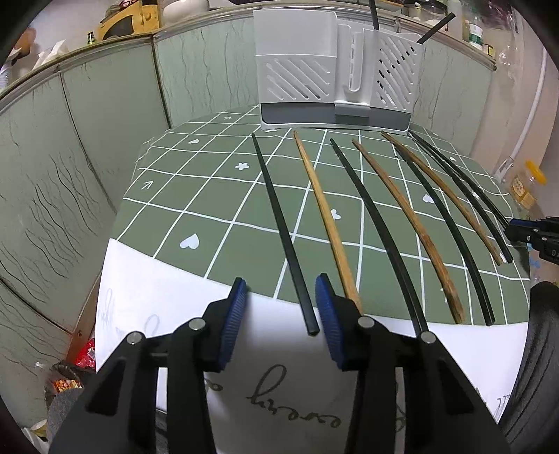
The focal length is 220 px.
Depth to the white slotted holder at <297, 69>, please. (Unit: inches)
Around 8.5 inches
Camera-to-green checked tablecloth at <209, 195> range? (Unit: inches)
Around 7.4 inches
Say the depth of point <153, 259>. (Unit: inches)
Around 5.6 inches
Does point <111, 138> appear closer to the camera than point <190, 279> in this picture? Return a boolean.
False
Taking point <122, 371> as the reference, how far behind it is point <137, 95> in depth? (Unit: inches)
Around 20.0 inches
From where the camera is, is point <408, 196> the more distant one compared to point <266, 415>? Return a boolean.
True
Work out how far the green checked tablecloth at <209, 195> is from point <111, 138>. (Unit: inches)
Around 26.1 inches
